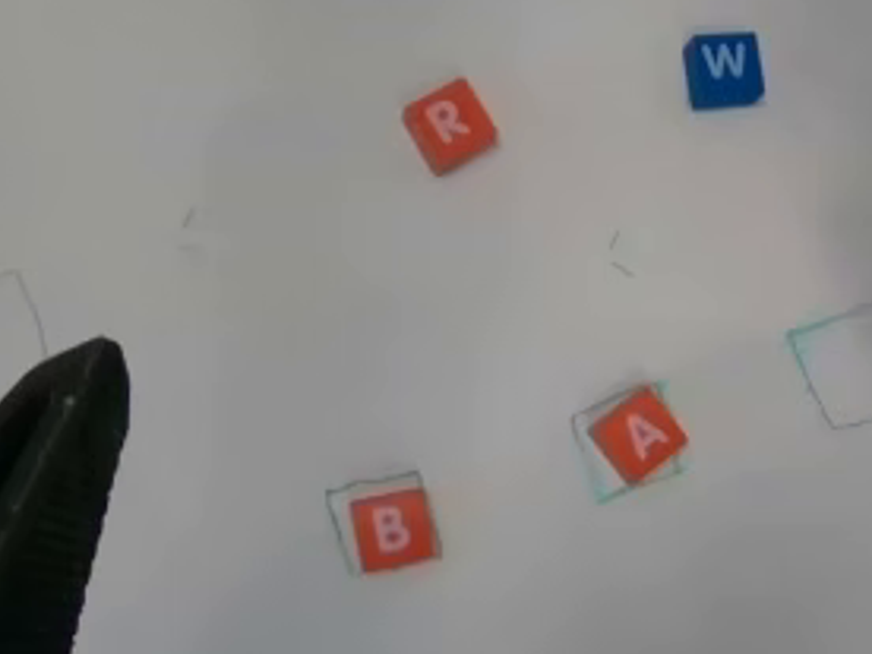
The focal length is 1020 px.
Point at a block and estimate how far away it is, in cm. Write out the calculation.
Position in the image: (453, 131)
Edge pixels: (430, 93), (469, 158)
Size in the image = √((469 − 430)² + (158 − 93)²) = 76 px
True size ≈ 3.2 cm
Distance = focal length × true size ÷ size in the image = 1020 × 3.2 ÷ 76 = 42.9 cm
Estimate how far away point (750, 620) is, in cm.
44.3
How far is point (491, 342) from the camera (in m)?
0.444
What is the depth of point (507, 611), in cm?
43.1
